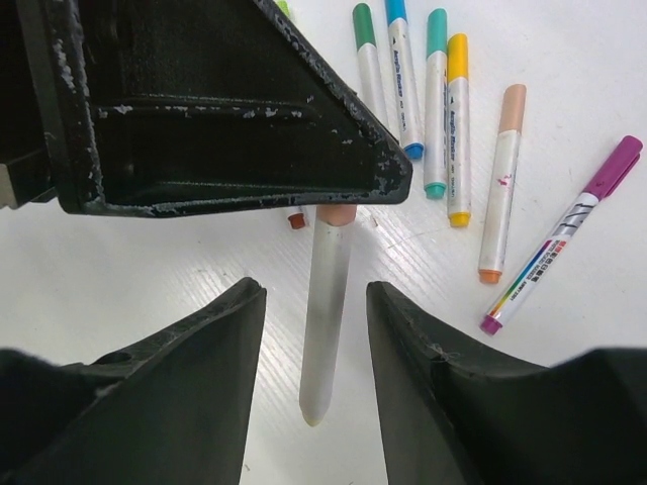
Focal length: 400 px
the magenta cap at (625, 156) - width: 1.5 cm
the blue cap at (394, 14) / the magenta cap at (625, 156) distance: 16.4 cm
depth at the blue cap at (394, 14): 25.7 cm
